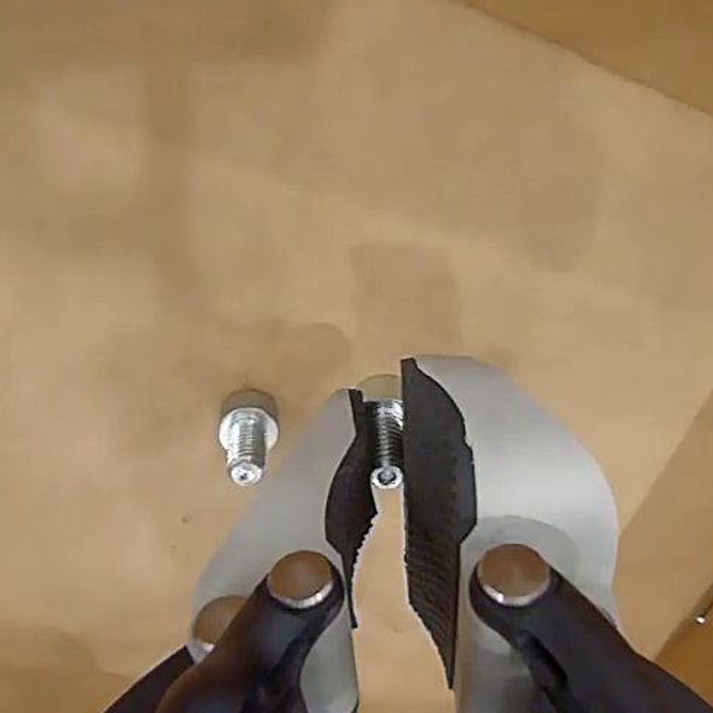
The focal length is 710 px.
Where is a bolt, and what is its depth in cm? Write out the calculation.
Location: (251, 419)
Opposite edges: (248, 390), (248, 484)
Apparent size = 484 - 390 = 94 px
Physical size ≈ 1.9 cm
Depth = focal length · physical size / apparent size = 710 · 1.9 / 94 = 14.4 cm
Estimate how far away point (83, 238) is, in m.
0.126
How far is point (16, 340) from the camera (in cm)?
13.3
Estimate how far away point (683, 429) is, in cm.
17.8
